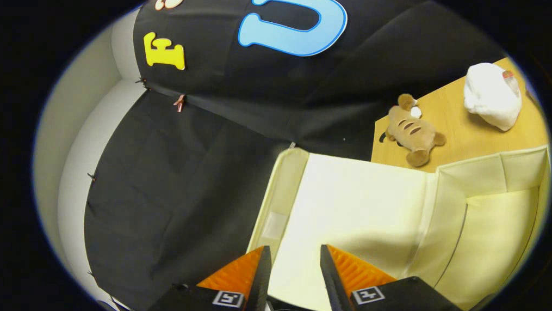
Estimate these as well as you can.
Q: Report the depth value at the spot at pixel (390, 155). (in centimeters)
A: The depth is 48.3 centimetres.
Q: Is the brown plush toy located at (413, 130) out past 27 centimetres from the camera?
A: yes
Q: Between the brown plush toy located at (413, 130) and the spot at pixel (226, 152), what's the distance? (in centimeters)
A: I'd say 83.1 centimetres.
